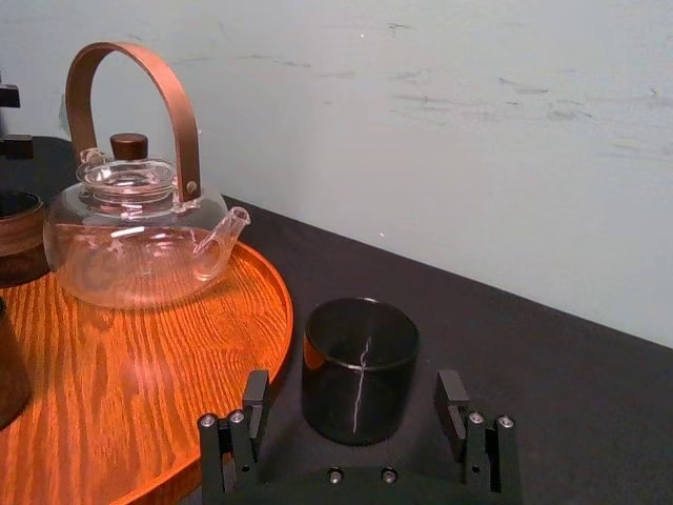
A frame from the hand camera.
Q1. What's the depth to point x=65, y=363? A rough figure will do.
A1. approximately 0.27 meters

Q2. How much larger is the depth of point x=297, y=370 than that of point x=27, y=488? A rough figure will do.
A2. approximately 0.09 meters

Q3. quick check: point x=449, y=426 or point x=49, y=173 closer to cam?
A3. point x=449, y=426

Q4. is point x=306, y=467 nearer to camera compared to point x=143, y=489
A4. no

